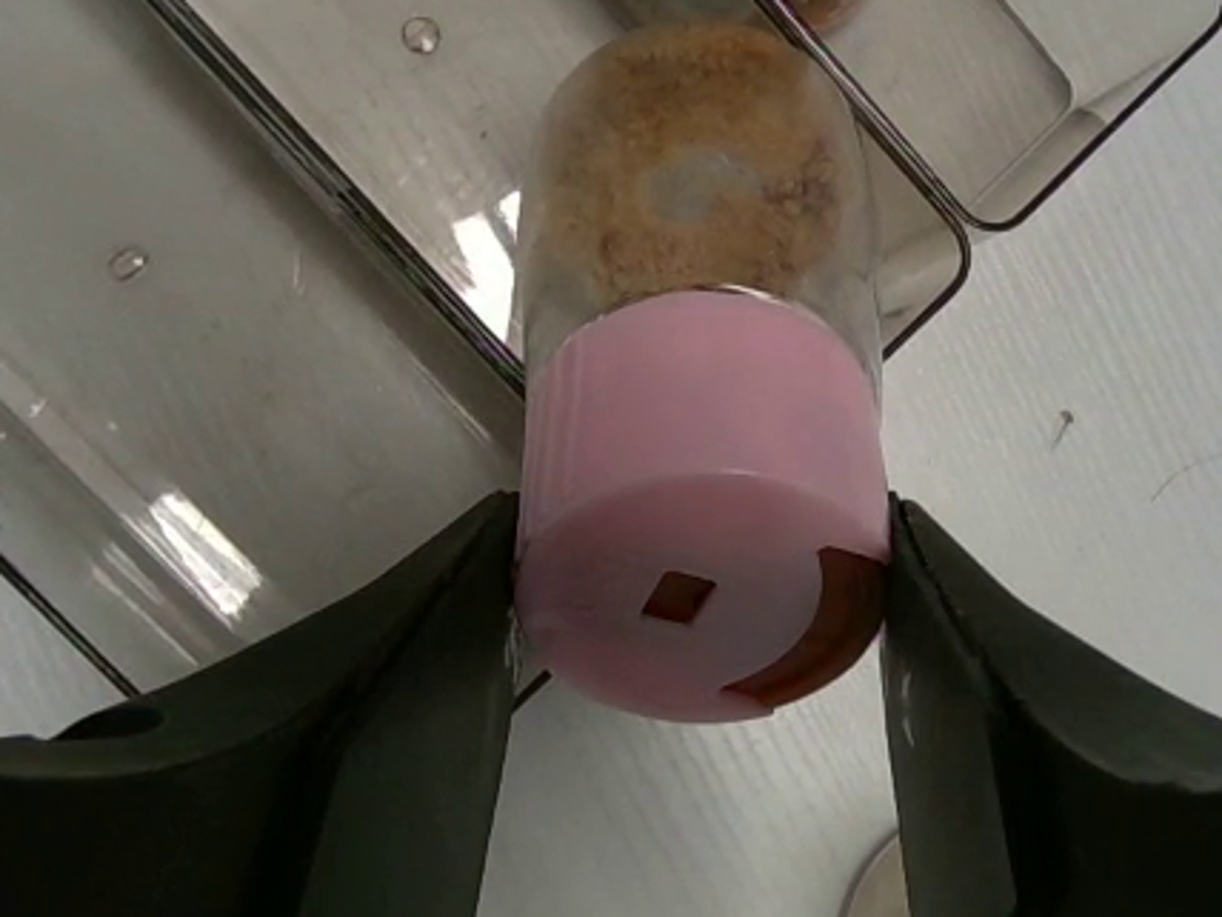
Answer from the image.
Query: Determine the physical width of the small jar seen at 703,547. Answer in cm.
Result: 4.5 cm
